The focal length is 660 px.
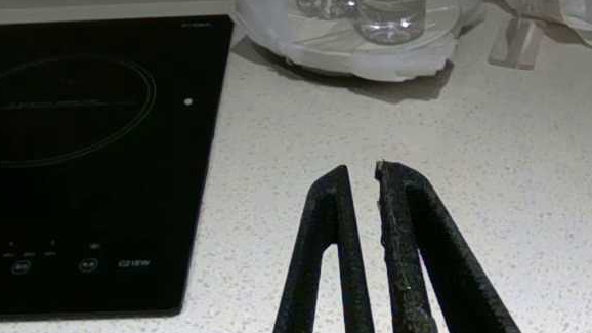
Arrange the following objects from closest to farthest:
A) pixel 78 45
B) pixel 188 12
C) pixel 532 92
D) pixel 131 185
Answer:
pixel 131 185 → pixel 532 92 → pixel 78 45 → pixel 188 12

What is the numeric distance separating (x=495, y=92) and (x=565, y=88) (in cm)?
6.8

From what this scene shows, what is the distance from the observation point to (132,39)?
2.379 feet

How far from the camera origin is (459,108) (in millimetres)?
599

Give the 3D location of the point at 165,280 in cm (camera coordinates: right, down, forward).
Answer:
(-8.8, 7.7, 44.3)

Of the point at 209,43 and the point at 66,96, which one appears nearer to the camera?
the point at 66,96

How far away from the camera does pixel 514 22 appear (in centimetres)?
71.1

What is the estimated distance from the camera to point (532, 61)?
651 millimetres

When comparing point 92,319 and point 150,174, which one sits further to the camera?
point 150,174

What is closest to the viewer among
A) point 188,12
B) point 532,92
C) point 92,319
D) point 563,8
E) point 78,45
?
point 92,319

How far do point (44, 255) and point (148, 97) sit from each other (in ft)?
0.681

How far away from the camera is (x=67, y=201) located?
1.686 feet

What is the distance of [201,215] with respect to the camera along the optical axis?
49.9cm

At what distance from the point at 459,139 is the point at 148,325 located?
0.981ft

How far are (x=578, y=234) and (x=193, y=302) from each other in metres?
0.276

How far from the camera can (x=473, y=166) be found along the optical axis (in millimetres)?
531

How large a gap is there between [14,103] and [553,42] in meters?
0.538

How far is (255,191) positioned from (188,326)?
0.447ft

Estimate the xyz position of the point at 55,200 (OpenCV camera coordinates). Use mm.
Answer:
(-186, 27, 517)

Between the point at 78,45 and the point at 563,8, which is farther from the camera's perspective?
the point at 78,45

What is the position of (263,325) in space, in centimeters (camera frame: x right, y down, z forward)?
(-2.1, 10.1, 41.7)

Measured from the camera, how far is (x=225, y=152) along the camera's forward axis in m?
0.562

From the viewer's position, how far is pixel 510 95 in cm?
61.0
